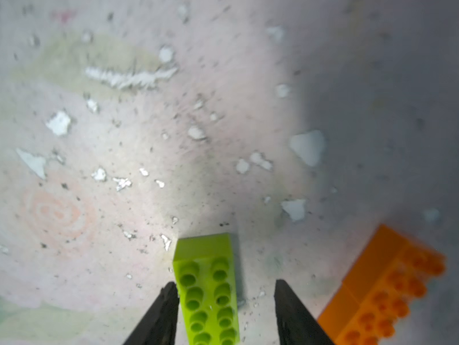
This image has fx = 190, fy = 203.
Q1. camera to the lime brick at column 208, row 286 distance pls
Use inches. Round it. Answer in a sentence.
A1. In this image, the depth of the lime brick at column 208, row 286 is roughly 4 in.

